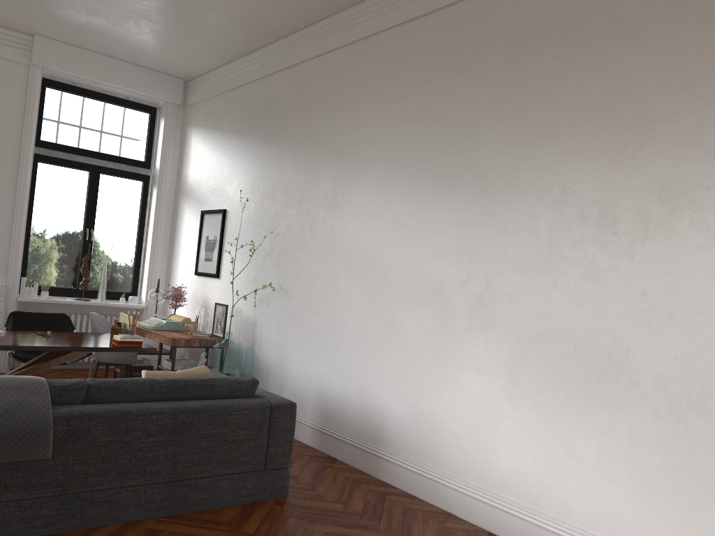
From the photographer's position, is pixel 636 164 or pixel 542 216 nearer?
pixel 636 164

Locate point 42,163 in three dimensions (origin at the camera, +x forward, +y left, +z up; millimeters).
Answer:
(7722, 3932, 1471)

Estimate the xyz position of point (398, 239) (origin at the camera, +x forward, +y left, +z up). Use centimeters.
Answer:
(490, -32, 33)

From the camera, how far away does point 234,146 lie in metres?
7.26

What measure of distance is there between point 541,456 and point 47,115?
7107 mm

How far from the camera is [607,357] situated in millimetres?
3471

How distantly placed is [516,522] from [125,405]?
8.05ft

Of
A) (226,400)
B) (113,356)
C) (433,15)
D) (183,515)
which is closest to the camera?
(183,515)

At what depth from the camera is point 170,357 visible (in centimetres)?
769

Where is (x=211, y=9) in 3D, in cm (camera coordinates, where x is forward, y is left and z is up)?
(602, 142, 265)

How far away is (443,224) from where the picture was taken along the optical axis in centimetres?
454

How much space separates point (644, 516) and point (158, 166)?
7221mm

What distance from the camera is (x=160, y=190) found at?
27.4 ft

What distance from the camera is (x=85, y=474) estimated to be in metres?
3.37

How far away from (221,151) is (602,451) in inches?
223

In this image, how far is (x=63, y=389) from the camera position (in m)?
3.43

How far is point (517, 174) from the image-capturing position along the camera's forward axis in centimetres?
406

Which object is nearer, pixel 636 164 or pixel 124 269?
pixel 636 164

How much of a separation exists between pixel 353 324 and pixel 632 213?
251 cm

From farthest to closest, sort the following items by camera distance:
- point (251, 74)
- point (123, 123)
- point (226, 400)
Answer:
point (123, 123), point (251, 74), point (226, 400)

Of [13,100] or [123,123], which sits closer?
[13,100]

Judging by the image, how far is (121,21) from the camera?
6581 mm

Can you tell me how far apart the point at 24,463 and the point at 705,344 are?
3.49 metres
